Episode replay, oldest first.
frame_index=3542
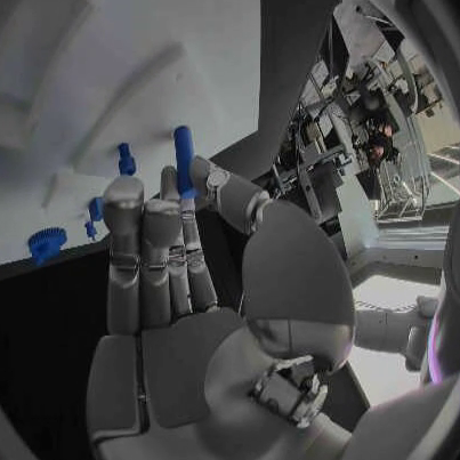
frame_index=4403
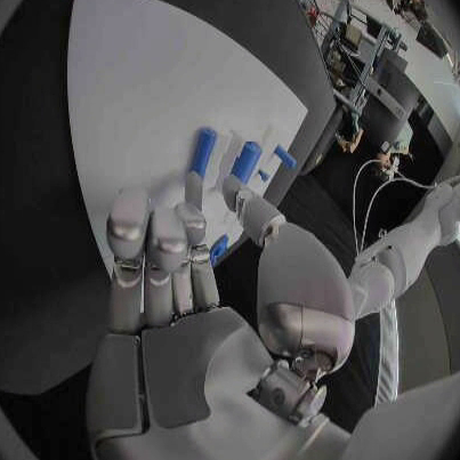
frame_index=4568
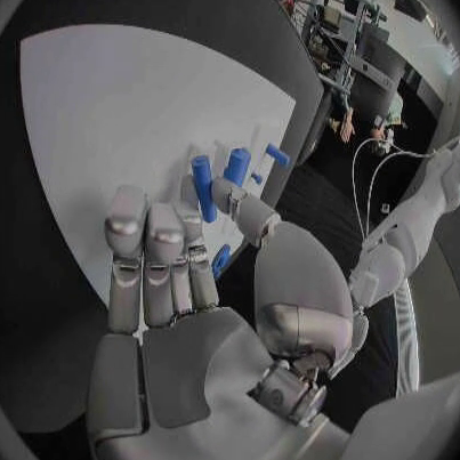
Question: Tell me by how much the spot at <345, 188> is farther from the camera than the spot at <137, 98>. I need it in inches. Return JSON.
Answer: {"answer_in": 76.4}

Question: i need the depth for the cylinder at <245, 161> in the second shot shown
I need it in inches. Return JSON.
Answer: {"answer_in": 6.5}

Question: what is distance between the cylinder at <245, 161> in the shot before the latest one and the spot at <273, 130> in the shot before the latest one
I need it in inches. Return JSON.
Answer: {"answer_in": 3.5}

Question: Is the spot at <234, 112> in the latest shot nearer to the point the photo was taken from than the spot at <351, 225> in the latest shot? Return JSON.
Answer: {"answer": true}

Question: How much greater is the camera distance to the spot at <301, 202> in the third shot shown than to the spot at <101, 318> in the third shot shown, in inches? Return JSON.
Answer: {"answer_in": 59.7}

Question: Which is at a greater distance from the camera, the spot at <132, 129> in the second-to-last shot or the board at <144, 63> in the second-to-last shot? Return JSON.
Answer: {"answer": "spot at <132, 129> in the second-to-last shot"}

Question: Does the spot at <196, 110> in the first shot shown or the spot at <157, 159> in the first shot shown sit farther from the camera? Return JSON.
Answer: {"answer": "spot at <157, 159> in the first shot shown"}

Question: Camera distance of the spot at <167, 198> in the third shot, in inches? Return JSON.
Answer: {"answer_in": 5.3}

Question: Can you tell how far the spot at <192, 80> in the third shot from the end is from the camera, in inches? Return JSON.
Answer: {"answer_in": 3.3}

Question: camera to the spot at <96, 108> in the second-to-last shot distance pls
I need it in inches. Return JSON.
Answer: {"answer_in": 2.1}

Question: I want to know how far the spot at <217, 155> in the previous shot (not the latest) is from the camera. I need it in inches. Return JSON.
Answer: {"answer_in": 6.0}

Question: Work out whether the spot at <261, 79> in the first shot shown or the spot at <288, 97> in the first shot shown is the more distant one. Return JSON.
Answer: {"answer": "spot at <288, 97> in the first shot shown"}

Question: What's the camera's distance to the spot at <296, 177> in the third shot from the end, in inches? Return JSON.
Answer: {"answer_in": 49.5}

